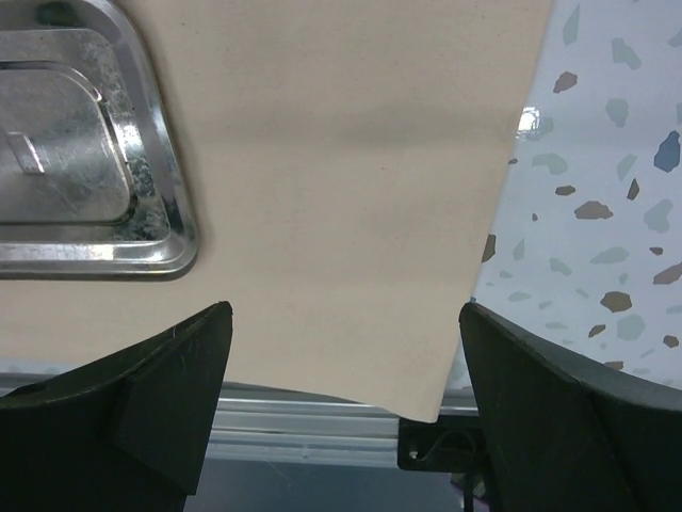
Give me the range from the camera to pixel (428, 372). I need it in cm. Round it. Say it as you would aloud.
Thirty-one centimetres

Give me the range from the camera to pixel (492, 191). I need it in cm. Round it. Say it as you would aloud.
Twenty-three centimetres

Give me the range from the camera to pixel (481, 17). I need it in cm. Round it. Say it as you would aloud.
Eighteen centimetres

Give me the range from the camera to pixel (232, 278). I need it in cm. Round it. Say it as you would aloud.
Twenty-eight centimetres

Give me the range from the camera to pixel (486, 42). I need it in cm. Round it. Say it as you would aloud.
Nineteen centimetres

